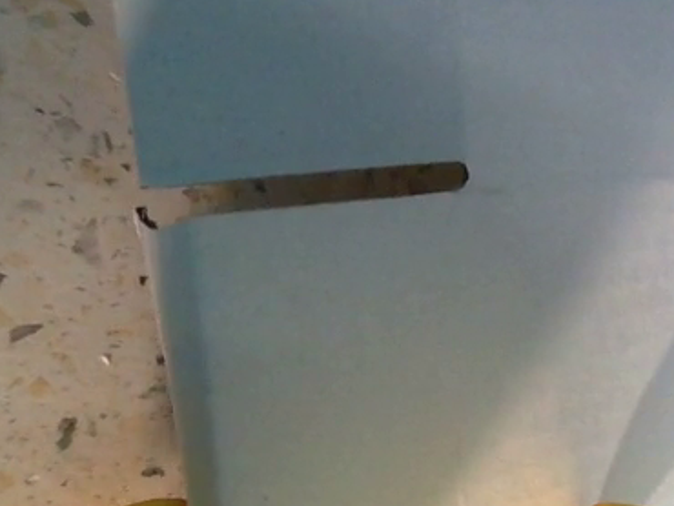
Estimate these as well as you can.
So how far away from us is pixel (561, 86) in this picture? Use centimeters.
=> 8.8 centimeters
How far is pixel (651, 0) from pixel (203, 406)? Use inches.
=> 2.9 inches
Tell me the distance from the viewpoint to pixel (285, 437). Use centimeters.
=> 8.1 centimeters
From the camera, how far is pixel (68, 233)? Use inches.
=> 3.5 inches
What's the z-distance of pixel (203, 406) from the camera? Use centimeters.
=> 7.8 centimeters
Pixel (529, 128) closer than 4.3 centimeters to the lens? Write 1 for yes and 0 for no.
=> 0
